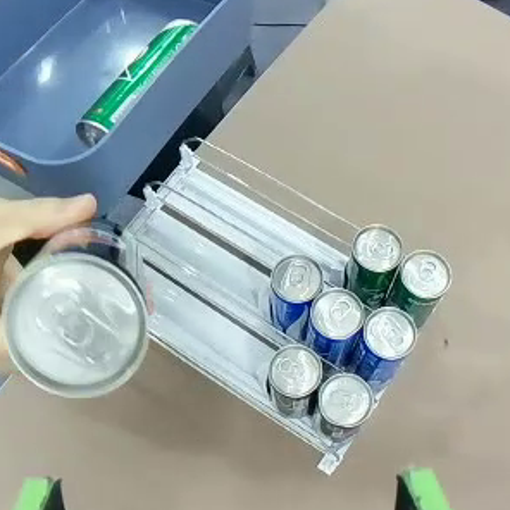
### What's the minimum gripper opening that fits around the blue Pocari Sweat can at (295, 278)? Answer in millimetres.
Somewhere near 40 mm.

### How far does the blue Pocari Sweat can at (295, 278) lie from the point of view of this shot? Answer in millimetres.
Around 598 mm.

